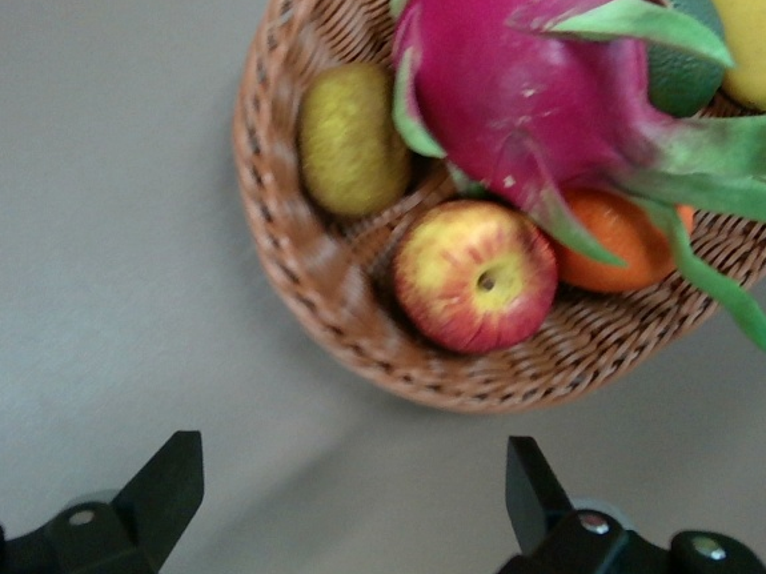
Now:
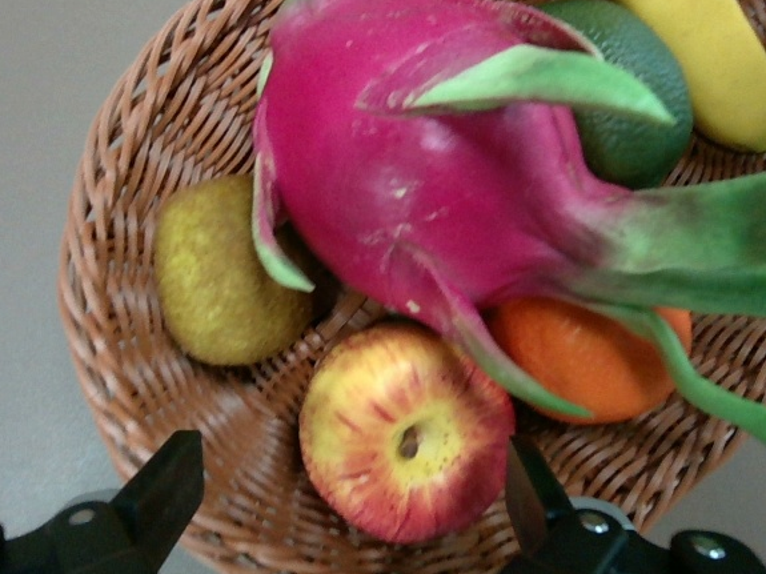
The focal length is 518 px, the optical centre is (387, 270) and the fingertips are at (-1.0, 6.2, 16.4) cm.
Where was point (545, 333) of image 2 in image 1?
[592, 217]
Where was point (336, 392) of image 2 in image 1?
[441, 237]
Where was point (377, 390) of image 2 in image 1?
[472, 239]
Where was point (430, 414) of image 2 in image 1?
[503, 263]
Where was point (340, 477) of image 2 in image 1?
[437, 297]
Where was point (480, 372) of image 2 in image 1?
[542, 238]
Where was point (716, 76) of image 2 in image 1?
[747, 42]
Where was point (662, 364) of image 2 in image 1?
[671, 248]
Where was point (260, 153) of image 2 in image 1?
[411, 48]
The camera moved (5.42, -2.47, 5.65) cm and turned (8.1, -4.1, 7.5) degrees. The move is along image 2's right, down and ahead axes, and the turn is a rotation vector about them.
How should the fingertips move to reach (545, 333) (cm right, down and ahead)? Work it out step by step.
Same point in image 1: (592, 217)
Lens distortion: small
With the camera's turn undone = (592, 217) rotated by (-8.1, 4.1, -7.5) degrees = (630, 260)
Disparity in x = 630 − 545 = 85 px
Pixels from centre = 630 − 387 = 243 px
Depth = (focal length × move right − pixels from centre × move ahead) ÷ disparity = (518 × 5.42 − 243 × 5.65) ÷ 85 = (2807.56 − 1372.95) ÷ 85 = 1434.61 ÷ 85 = 16.9 cm
Right of the camera = (x − centre x) × depth ÷ focal length = (545 − 387) × 16.9 ÷ 518 = 5.2 cm
Down from the camera = (y − centre y) × depth ÷ focal length = (333 − 270) × 16.9 ÷ 518 = 2.1 cm
Offset = (right, down, depth) − fingertips = (5.2, 2.1, 16.9) − (-1.0, 6.2, 16.4) = (6.2, -4.1, 0.5) cm
Between the fingers? no
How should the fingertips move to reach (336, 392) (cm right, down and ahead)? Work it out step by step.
Same point in image 1: (441, 237)
Lens distortion: small
With the camera's turn undone = (441, 237) rotated by (-8.1, 4.1, -7.5) degrees = (479, 301)
Disparity in x = 479 − 336 = 143 px
Pixels from centre = 479 − 387 = 92 px
Depth = (focal length × move right − pixels from centre × move ahead) ÷ disparity = (518 × 5.42 − 92 × 5.65) ÷ 143 = (2807.56 − 519.8) ÷ 143 = 2287.76 ÷ 143 = 16.0 cm
Right of the camera = (x − centre x) × depth ÷ focal length = (336 − 387) × 16.0 ÷ 518 = -1.6 cm
Down from the camera = (y − centre y) × depth ÷ focal length = (392 − 270) × 16.0 ÷ 518 = 3.8 cm
Offset = (right, down, depth) − fingertips = (-1.6, 3.8, 16.0) − (-1.0, 6.2, 16.4) = (-0.6, -2.4, -0.4) cm
Between the fingers? no
